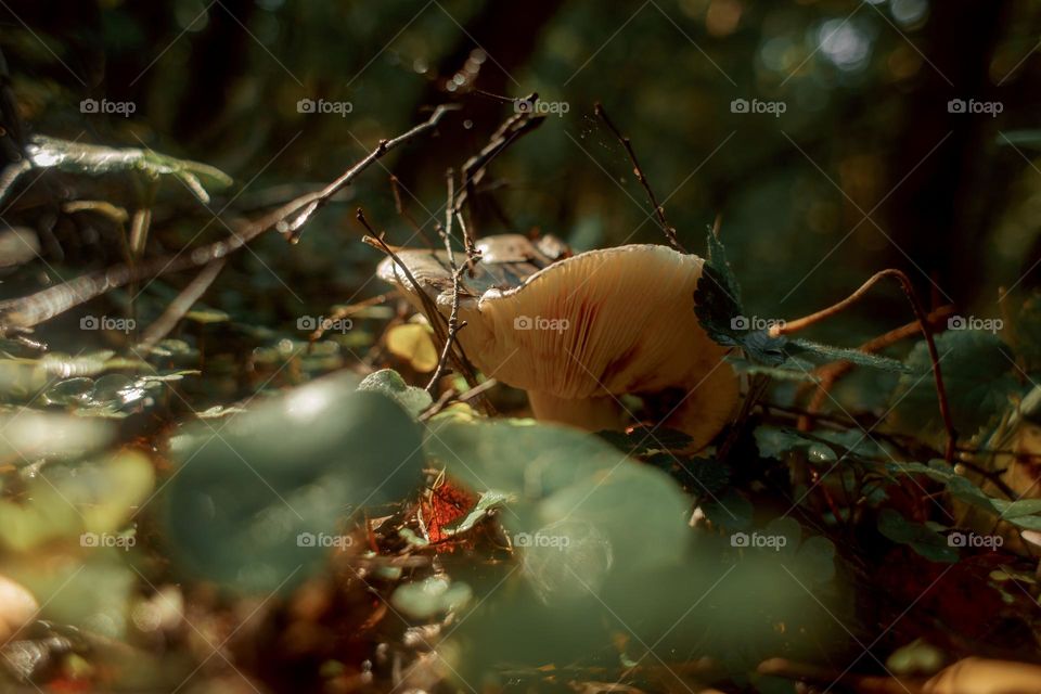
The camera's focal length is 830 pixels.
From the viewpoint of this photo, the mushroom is 19.2 centimetres away.
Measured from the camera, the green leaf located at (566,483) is 16.5 centimetres away.
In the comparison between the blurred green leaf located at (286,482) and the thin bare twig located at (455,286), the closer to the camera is the blurred green leaf.
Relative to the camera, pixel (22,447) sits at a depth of 16.1 centimetres.
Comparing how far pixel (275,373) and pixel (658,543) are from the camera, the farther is pixel (275,373).
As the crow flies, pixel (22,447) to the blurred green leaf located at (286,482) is 5.9 centimetres.
